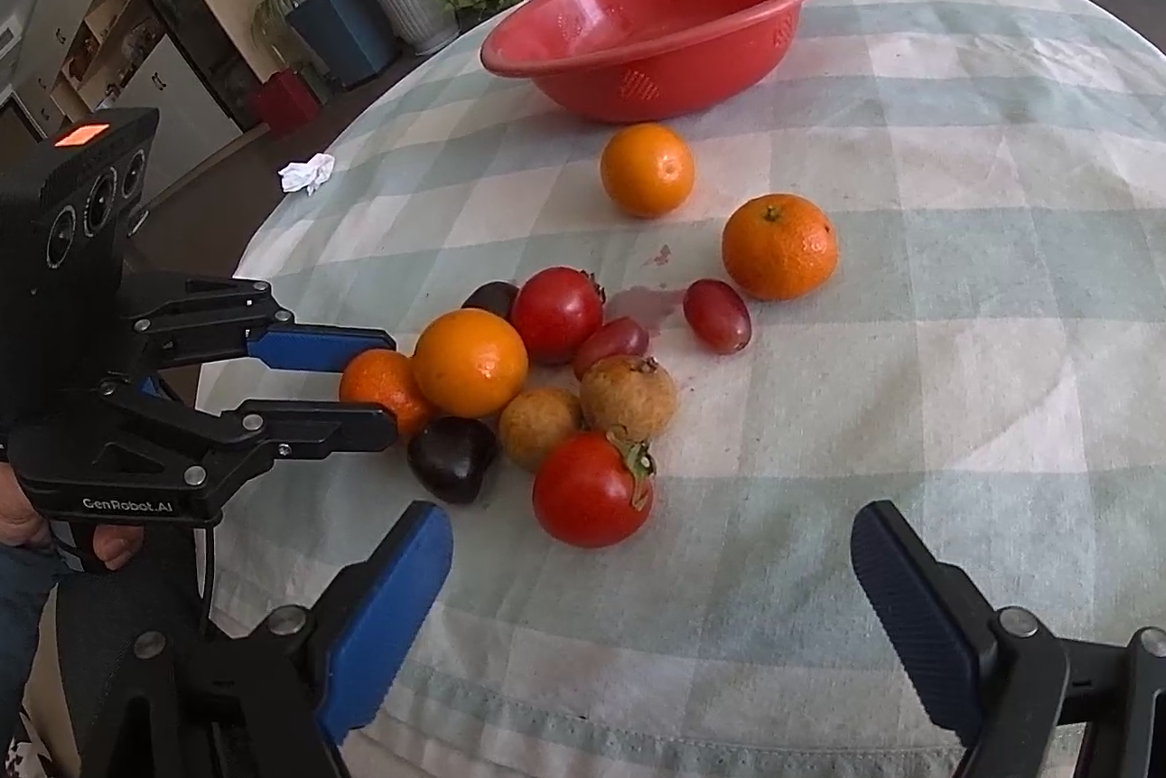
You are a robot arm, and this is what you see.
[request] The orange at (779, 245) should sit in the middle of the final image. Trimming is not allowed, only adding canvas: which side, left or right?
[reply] right
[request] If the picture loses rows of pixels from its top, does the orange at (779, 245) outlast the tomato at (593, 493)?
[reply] no
